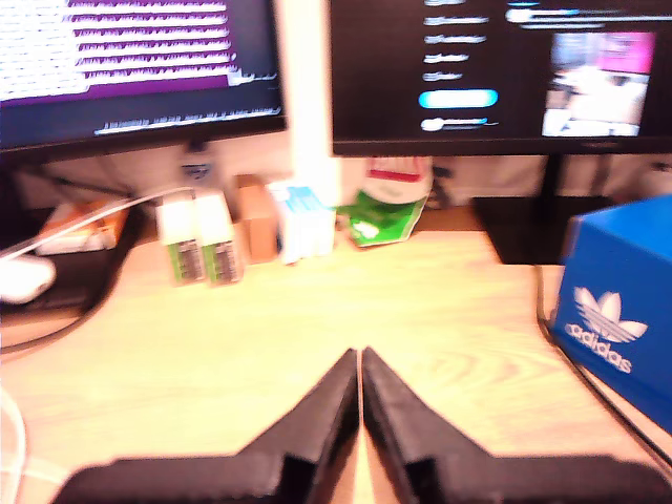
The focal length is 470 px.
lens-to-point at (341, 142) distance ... 49.3 centimetres.
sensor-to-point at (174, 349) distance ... 39.5 centimetres.
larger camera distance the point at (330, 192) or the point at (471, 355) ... The point at (330, 192).
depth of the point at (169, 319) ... 43.2 centimetres.
